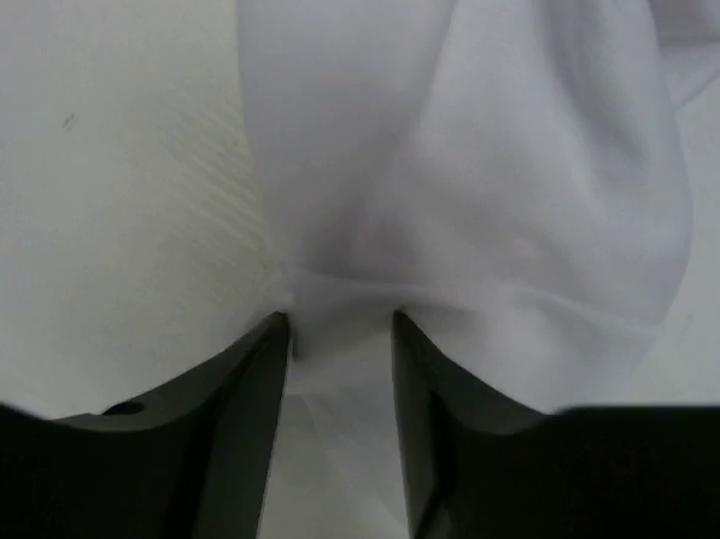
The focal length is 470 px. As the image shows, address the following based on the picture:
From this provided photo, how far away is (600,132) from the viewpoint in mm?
121

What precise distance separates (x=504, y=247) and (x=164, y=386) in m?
0.10

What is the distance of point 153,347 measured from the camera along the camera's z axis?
186mm

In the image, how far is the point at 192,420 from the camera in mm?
67

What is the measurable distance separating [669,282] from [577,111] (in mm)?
56

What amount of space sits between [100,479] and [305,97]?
11.8 centimetres

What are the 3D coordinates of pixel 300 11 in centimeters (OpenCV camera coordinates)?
(-1.6, -7.2, 13.1)

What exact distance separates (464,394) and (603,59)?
0.09m

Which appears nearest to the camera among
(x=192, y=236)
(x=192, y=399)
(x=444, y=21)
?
(x=192, y=399)

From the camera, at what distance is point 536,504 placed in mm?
40

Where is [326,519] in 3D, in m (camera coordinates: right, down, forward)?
(-0.015, 0.112, 0.211)

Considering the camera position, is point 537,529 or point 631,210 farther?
point 631,210

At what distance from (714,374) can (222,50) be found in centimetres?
21.4

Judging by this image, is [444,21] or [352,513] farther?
[352,513]

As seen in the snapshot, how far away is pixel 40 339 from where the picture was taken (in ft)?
0.61

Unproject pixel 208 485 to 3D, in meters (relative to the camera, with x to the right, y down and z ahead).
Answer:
(-0.022, 0.032, 0.068)

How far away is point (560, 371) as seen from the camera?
149mm

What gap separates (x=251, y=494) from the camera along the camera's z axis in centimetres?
9.6

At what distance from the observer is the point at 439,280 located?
0.14 meters

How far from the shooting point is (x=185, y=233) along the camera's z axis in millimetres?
170

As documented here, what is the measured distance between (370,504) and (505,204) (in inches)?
5.83

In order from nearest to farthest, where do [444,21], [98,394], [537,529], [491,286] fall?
[537,529] < [444,21] < [491,286] < [98,394]

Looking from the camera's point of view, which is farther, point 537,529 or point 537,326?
point 537,326
